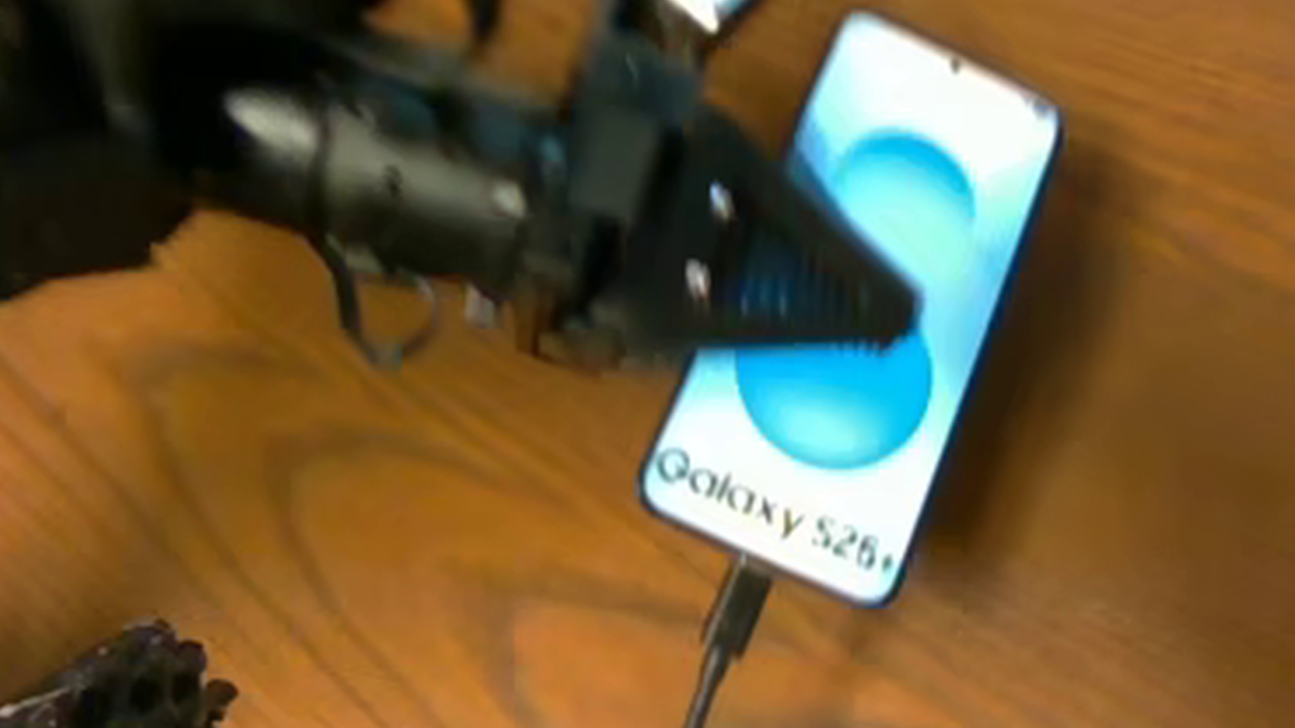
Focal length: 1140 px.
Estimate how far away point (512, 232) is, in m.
0.27
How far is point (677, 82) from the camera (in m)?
0.27
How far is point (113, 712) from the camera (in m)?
0.08
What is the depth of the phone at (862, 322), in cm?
30.5
